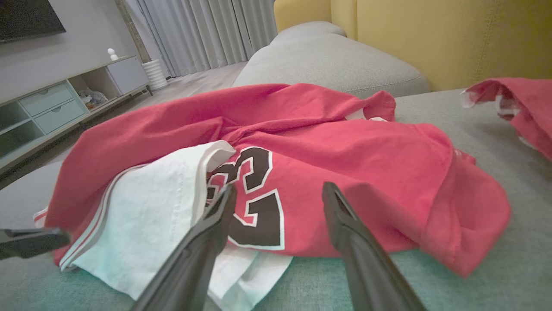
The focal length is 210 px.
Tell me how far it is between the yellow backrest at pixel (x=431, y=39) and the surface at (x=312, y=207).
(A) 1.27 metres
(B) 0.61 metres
(B) 0.61 metres
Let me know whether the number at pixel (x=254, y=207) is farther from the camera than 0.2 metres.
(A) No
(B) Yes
(A) No
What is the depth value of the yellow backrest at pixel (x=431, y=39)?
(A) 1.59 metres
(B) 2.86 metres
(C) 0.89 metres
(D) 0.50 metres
(D) 0.50 metres
